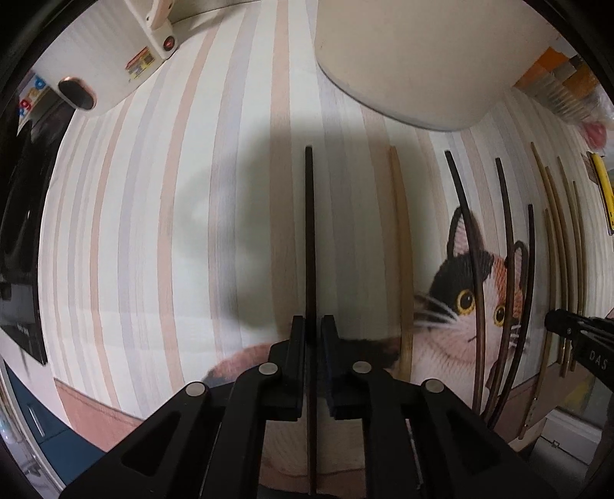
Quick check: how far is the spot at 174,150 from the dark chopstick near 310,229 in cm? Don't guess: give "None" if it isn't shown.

approximately 10.9 cm

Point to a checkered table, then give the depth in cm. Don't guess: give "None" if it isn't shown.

None

